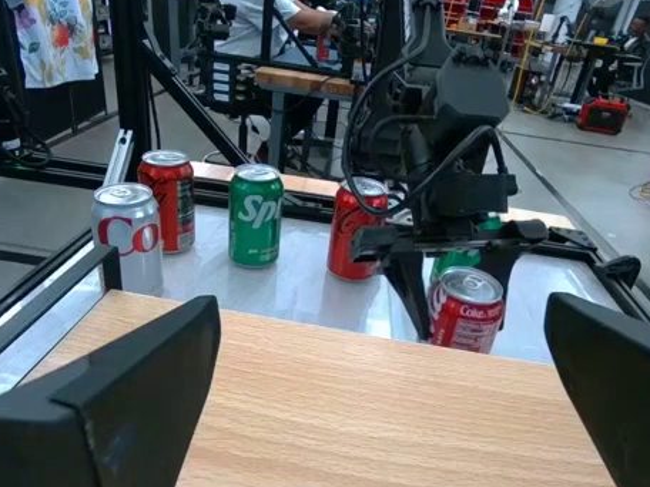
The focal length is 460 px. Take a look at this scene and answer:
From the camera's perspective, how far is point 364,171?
70.9 cm

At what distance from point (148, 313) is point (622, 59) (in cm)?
623.8

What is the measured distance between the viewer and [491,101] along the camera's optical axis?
372 millimetres

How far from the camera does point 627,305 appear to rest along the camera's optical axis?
612 mm

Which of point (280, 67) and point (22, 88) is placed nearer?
point (280, 67)

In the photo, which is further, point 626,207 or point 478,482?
point 626,207

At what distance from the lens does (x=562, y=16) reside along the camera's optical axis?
16.487 feet

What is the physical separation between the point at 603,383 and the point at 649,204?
177.77 inches

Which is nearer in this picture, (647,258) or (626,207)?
(647,258)

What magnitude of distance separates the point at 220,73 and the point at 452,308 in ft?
7.097

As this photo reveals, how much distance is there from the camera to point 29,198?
2655 millimetres

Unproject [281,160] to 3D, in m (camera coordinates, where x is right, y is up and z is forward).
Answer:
(-0.228, 0.442, 2.467)

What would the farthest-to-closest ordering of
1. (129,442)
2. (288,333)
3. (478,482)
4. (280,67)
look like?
1. (280,67)
2. (288,333)
3. (478,482)
4. (129,442)

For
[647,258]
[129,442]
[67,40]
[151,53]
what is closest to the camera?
[129,442]

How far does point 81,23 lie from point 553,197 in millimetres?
3774

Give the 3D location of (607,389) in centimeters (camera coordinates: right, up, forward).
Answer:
(5.3, -2.8, 8.5)

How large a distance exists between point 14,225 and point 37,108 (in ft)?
4.081

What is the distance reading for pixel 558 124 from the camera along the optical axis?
5462mm

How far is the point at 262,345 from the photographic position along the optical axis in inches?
10.42

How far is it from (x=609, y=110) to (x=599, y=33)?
2.862ft

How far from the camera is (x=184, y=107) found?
0.703 meters

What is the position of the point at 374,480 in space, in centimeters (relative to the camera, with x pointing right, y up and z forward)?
(2.1, -10.2, 19.8)

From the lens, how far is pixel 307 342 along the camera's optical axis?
271mm
